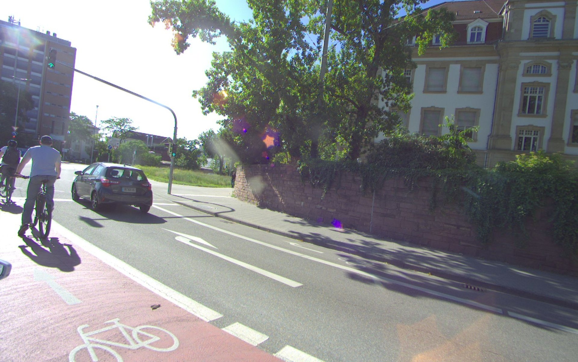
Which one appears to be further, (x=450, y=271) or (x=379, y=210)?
(x=379, y=210)

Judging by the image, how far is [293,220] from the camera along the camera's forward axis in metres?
12.5

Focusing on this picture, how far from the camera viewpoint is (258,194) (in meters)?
17.7

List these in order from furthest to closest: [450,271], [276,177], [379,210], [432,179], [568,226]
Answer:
[276,177] > [379,210] > [432,179] > [568,226] > [450,271]

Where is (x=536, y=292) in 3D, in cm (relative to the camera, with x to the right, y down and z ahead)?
(512, 207, 619)

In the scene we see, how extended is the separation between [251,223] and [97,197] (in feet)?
16.2

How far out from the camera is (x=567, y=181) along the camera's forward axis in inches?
309

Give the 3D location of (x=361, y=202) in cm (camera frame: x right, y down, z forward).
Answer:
(275, 50, 1155)

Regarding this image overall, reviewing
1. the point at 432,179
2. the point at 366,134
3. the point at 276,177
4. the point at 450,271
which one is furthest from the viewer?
the point at 366,134

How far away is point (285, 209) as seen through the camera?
1503cm

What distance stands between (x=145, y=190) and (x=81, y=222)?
8.62 feet

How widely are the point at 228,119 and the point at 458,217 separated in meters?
13.8

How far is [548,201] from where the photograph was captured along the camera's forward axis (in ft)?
26.7

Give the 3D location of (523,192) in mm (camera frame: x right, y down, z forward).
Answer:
(6526, 102, 8315)

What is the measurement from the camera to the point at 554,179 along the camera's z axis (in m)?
7.97

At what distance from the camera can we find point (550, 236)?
26.5 ft

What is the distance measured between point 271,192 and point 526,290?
464 inches

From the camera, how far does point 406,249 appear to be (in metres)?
9.09

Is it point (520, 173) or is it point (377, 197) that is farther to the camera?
point (377, 197)

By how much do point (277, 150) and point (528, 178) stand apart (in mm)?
13429

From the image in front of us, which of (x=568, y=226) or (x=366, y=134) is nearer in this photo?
(x=568, y=226)

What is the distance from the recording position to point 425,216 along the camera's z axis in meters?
9.95

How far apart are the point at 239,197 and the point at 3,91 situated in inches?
3831
